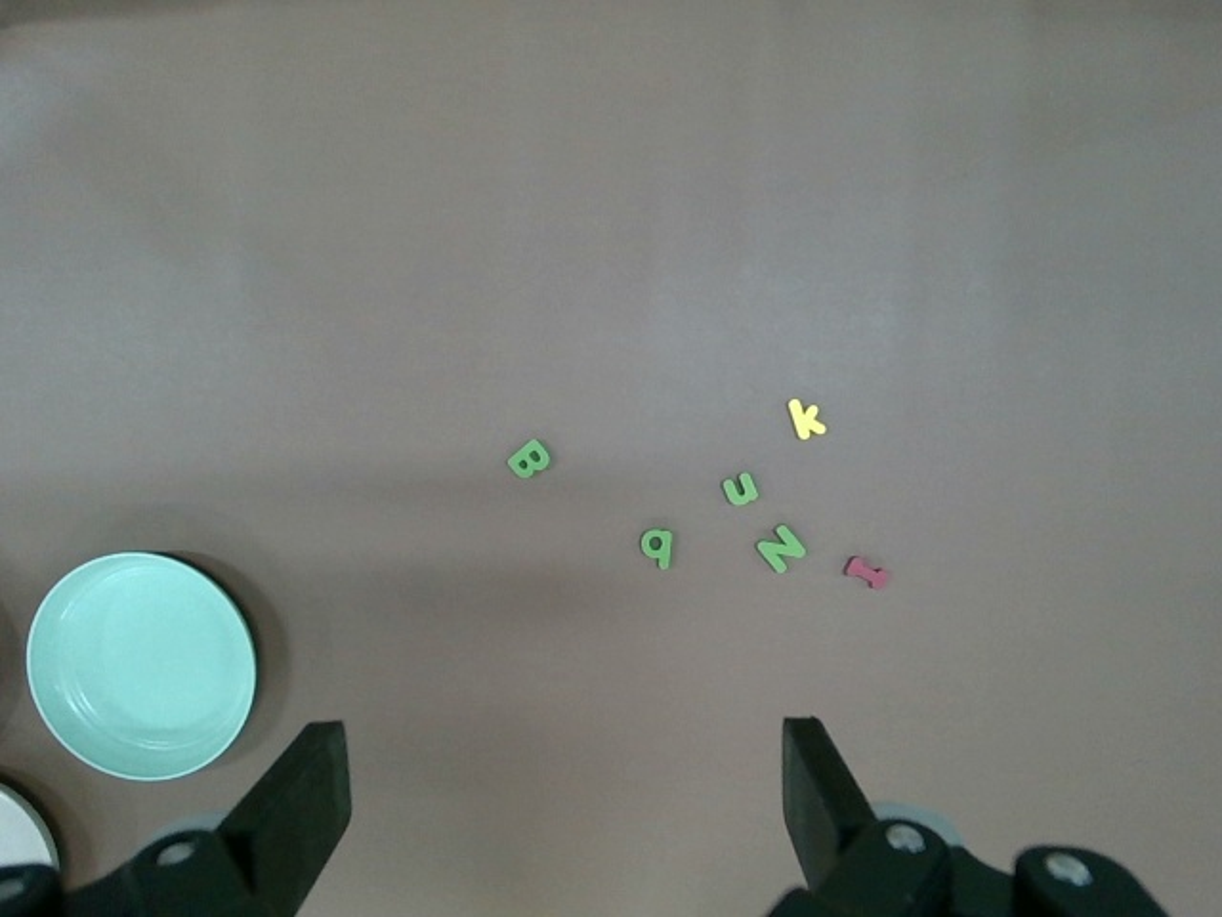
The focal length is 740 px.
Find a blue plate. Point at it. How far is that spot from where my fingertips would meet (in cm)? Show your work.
Where the fingertips would meet: at (566, 730), depth ≈ 16.4 cm
Blue plate: at (142, 650), depth ≈ 64.1 cm
Forward = object depth - fingertip depth = 64.1 - 16.4 = 47.7 cm
Right of the fingertips ≈ -40.3 cm
Down from the fingertips ≈ 10.6 cm
Total distance = sqrt(forward^2 + right^2 + down^2) = sqrt(47.7^2 + (-40.3)^2 + 10.6^2) = 63.3 cm
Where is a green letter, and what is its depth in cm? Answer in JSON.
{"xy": [770, 549], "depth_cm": 60.8}
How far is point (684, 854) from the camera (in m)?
0.638
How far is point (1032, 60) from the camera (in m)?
0.568
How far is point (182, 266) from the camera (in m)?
0.618
